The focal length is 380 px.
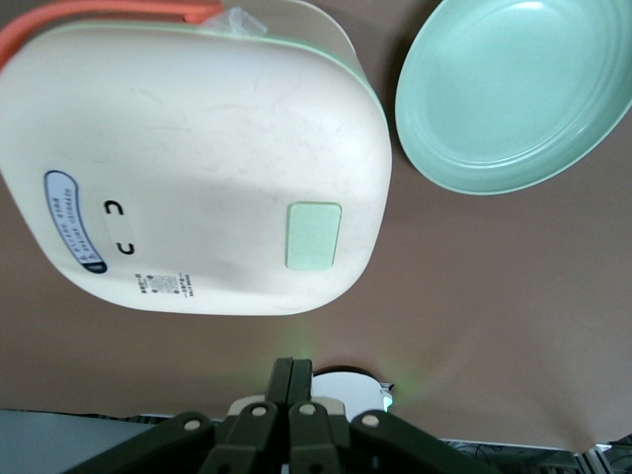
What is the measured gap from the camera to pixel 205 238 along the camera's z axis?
0.617 feet

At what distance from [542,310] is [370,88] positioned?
49.1cm

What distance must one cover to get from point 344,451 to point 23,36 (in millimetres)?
199

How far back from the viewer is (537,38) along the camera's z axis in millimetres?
298

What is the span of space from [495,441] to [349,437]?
3.015ft

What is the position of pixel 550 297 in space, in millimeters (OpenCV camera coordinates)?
(313, 82, 514)

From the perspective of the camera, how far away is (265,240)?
190mm

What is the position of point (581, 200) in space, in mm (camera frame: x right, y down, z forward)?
(283, -40, 408)

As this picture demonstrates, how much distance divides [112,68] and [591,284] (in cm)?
57.8

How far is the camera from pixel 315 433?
0.096 meters

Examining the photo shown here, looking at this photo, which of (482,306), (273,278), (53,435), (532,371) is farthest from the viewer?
(53,435)

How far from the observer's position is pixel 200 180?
0.167 m

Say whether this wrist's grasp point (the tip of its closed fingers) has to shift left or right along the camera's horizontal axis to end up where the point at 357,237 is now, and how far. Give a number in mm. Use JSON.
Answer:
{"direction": "right", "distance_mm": 29}

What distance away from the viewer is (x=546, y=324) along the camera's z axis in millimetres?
553

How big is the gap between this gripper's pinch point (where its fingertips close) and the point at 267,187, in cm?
7.9

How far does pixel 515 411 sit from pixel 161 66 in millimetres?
848

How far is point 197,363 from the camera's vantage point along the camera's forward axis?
60.3 cm

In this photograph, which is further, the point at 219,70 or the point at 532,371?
the point at 532,371

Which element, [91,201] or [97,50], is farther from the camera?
[91,201]

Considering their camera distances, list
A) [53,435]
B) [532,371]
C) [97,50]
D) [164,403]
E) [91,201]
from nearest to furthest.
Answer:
[97,50] < [91,201] < [532,371] < [164,403] < [53,435]

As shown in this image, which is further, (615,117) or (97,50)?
(615,117)

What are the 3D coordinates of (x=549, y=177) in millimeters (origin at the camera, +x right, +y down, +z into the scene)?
(217, -57, 357)

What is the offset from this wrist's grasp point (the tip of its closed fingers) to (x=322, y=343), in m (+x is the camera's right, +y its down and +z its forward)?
(0.013, 0.105, 0.417)

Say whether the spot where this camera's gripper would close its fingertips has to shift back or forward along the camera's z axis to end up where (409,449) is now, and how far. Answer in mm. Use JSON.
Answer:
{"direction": "back", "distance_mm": 66}

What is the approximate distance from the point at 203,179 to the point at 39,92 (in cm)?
6.7

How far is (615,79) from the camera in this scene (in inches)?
12.31

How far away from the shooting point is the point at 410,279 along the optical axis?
48.4 cm
